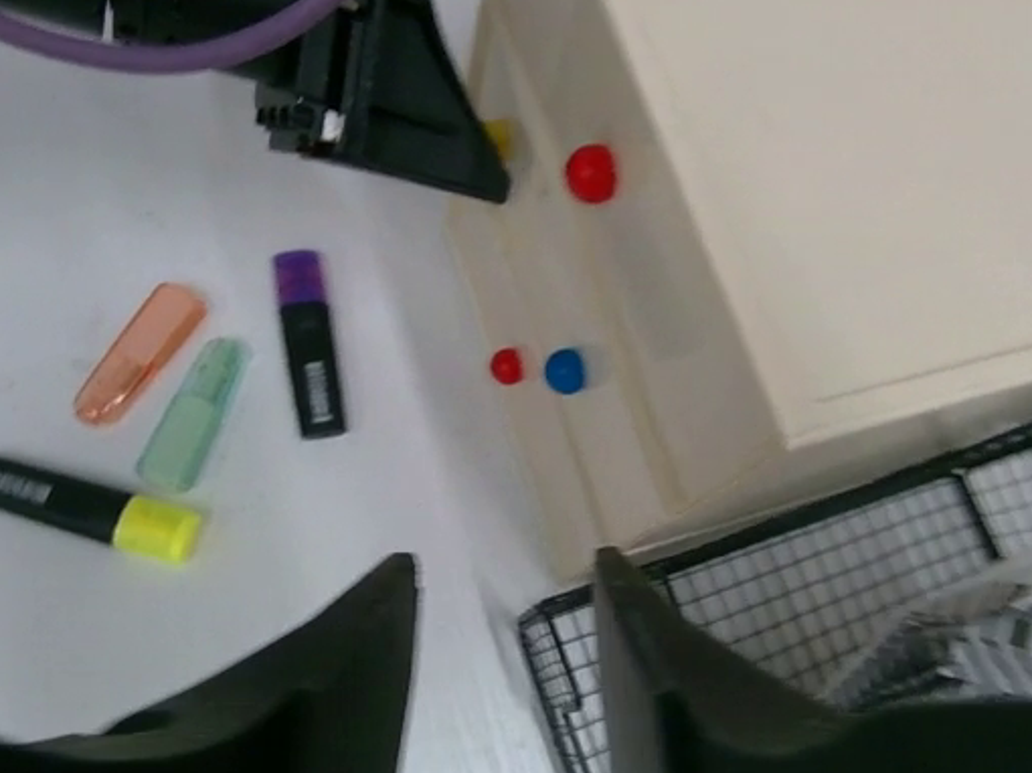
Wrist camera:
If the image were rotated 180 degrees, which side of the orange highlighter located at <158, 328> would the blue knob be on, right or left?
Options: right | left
left
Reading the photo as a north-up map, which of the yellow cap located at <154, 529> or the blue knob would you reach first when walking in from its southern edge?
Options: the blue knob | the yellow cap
the yellow cap
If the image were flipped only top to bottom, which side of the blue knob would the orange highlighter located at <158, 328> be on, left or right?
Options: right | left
left
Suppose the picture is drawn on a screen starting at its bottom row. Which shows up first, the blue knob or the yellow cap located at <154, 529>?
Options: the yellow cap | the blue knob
the yellow cap
